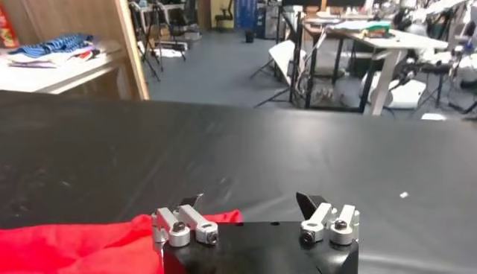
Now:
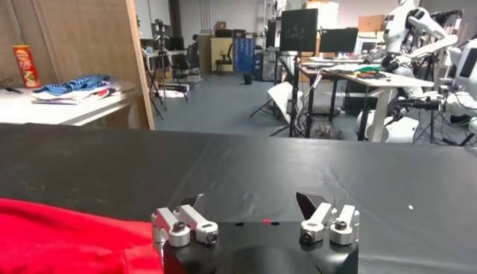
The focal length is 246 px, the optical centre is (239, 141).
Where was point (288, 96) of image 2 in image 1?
[290, 57]
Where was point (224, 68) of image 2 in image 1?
[225, 24]
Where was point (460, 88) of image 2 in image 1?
[475, 49]
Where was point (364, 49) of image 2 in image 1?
[375, 3]
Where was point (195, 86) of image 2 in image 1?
[194, 45]
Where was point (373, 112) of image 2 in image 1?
[378, 75]
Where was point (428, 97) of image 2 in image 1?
[439, 61]
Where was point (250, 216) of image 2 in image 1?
[227, 202]
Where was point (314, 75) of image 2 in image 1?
[318, 34]
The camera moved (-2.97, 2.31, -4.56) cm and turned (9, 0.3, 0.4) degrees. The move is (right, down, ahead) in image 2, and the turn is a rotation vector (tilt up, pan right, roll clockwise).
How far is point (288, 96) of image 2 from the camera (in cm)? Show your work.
Same point in image 1: (290, 57)
Lens distortion: small
Corrected for the turn = (290, 57) rotated by (-9, -0.3, -0.4) degrees = (286, 98)
Disparity in x = 286 − 288 = -2 px, too small to triangulate
Estimated depth ≈ 336.8 cm
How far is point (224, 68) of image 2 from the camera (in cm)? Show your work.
Same point in image 1: (225, 24)
Lens distortion: small
Corrected for the turn = (225, 24) rotated by (-9, -0.3, -0.4) degrees = (224, 68)
Disparity in x = 224 − 224 = 0 px, too small to triangulate
Estimated depth ≈ 732.0 cm
